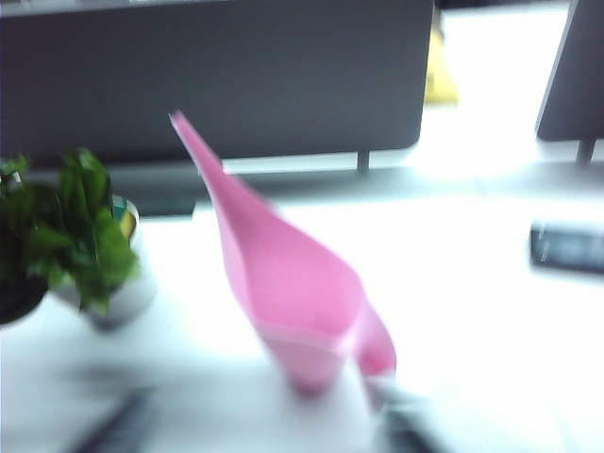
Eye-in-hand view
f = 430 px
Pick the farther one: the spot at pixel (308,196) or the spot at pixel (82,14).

the spot at pixel (308,196)

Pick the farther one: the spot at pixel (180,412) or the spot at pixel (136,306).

the spot at pixel (136,306)

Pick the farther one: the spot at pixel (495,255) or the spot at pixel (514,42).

the spot at pixel (514,42)

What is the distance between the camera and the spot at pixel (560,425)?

18.9 inches

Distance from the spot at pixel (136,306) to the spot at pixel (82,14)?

17.5 inches

